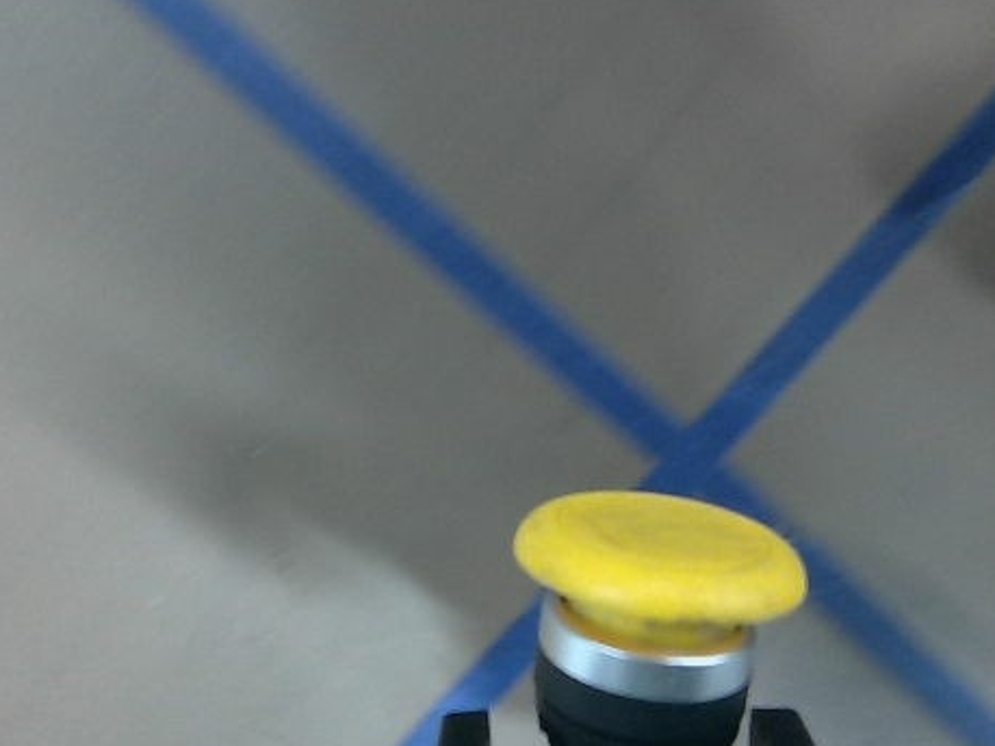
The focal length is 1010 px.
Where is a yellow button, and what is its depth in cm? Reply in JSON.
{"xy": [655, 569], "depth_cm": 13.9}
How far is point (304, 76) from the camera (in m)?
0.199
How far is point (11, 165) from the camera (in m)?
0.199
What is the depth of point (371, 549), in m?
0.213
